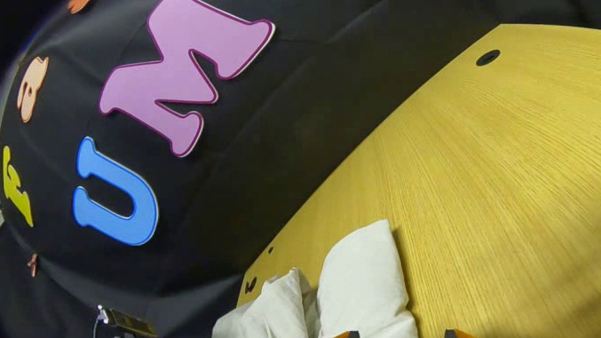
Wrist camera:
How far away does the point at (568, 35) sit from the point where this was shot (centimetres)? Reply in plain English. Seen from the camera, the point at (568, 35) lies at a depth of 24.4 centimetres.
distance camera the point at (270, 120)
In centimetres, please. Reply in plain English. From the lens, the point at (270, 120) is about 61.1 centimetres away.
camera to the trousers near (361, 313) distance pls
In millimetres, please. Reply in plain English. The trousers near (361, 313) sits 241 millimetres from the camera.
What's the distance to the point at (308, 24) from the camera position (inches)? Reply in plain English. Relative to the camera, the point at (308, 24) sits at a depth of 20.1 inches.
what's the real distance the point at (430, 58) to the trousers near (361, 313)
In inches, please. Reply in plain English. A straight line from the point at (430, 58) to the trousers near (361, 313) would be 23.4 inches long.
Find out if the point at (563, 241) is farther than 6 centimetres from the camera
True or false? True
